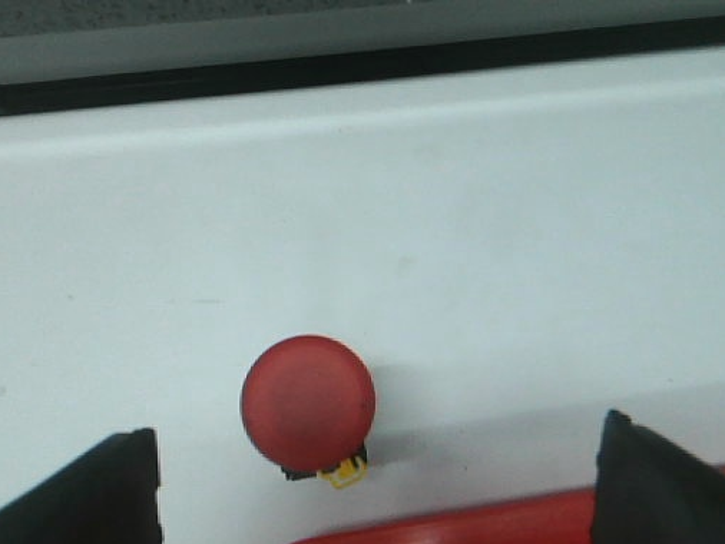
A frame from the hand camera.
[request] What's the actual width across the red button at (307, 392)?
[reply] about 0.039 meters
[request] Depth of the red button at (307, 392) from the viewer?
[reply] about 0.205 meters
